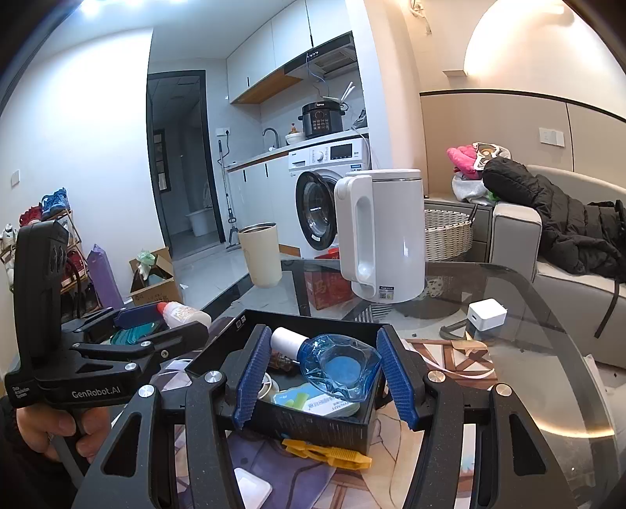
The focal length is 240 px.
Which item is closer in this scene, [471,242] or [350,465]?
[350,465]

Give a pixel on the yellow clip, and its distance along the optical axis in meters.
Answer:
(327, 452), 0.151 meters

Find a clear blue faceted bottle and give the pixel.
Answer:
(339,366)

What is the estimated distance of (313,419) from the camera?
14.4 centimetres

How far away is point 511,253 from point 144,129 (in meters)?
2.145

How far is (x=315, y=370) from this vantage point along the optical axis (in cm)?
9.7

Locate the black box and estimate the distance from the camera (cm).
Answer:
(313, 425), 14.8 cm

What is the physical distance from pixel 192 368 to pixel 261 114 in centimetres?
290.4

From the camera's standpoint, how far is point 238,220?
7.906 ft

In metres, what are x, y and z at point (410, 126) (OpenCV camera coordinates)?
(0.494, -0.835, 1.141)

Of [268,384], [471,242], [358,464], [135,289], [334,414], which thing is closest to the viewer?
[358,464]

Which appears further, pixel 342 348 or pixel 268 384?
pixel 268 384

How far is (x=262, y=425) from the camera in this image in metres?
0.177

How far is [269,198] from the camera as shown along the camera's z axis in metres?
1.908

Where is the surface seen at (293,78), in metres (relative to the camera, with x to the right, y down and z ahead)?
(-0.285, -1.756, 1.647)

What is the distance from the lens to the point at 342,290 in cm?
46.4

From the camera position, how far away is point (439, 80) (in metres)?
1.071

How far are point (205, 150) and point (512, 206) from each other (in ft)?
8.660

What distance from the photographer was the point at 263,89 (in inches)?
71.49

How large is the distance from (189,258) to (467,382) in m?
2.566

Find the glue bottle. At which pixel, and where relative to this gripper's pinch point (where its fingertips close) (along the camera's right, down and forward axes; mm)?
(182, 314), offset (-105, -5, 23)
